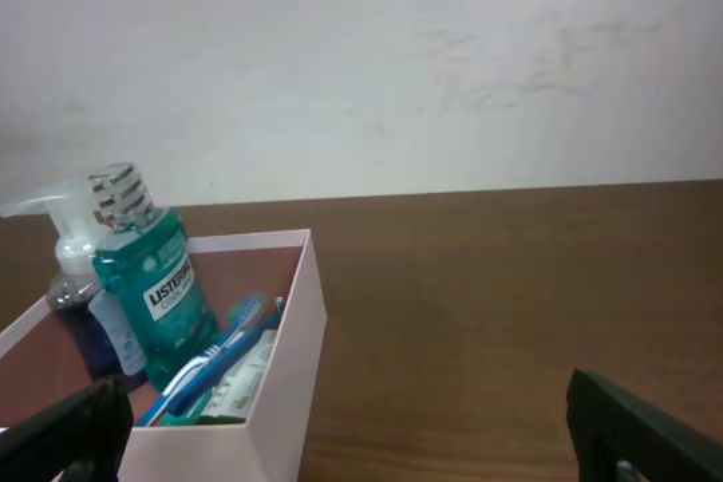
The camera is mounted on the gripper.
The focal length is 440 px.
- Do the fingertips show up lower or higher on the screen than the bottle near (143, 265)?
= lower
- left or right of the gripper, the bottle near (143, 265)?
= left
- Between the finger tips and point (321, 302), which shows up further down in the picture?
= the finger tips
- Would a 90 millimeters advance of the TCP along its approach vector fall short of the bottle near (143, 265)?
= yes
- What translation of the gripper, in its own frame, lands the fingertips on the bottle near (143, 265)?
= left by 133 millimeters / down by 67 millimeters / forward by 188 millimeters
